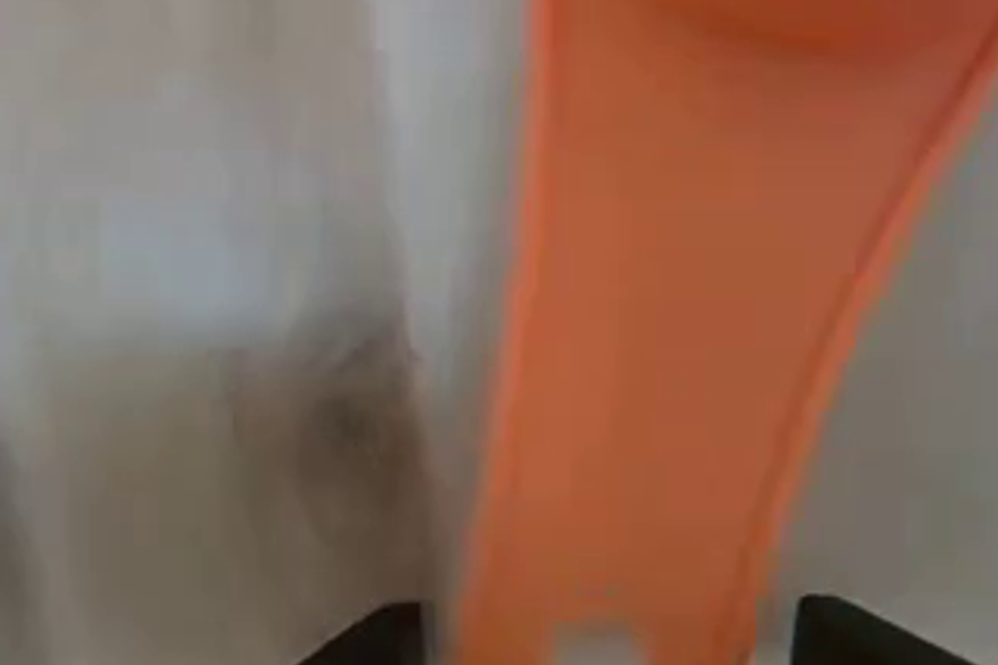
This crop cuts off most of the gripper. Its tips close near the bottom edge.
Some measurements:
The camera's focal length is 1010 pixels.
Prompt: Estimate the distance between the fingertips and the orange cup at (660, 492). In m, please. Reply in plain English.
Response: Straight-line range from the fingertips to the orange cup at (660, 492): 0.018m.

